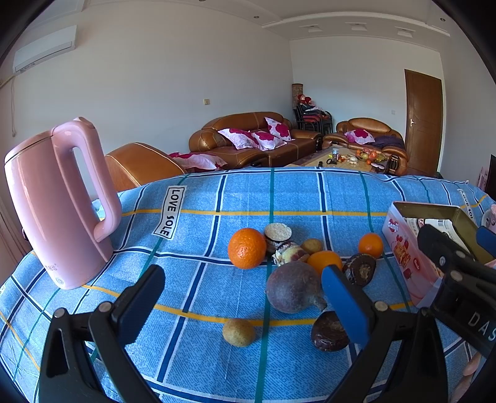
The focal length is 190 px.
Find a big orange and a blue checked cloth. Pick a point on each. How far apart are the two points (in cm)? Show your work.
Big orange: at (247, 246), depth ≈ 19.4 cm
Blue checked cloth: at (179, 352), depth ≈ 12.5 cm
Difference across the image ≈ 10.3 cm
Depth difference = 19.4 − 12.5 = 6.9 cm
Total distance = √(difference across the image² + depth difference²) = √(10.3² + 6.9²) = 12.4 cm
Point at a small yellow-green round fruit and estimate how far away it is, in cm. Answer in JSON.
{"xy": [238, 332], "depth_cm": 12.6}
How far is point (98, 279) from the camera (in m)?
0.199
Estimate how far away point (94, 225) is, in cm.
21.4
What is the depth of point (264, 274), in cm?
20.3
